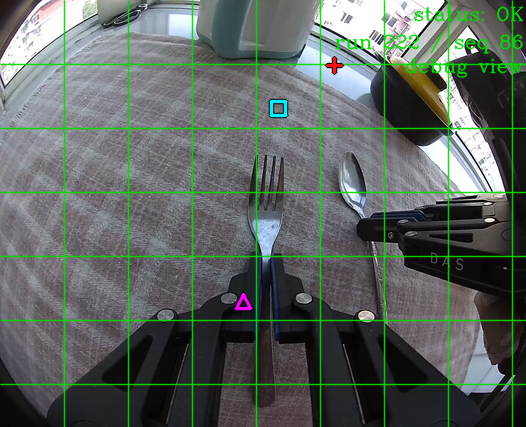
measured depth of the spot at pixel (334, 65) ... 281 mm
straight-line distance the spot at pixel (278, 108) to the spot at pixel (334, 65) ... 215 mm
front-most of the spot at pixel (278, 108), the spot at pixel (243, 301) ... the spot at pixel (243, 301)
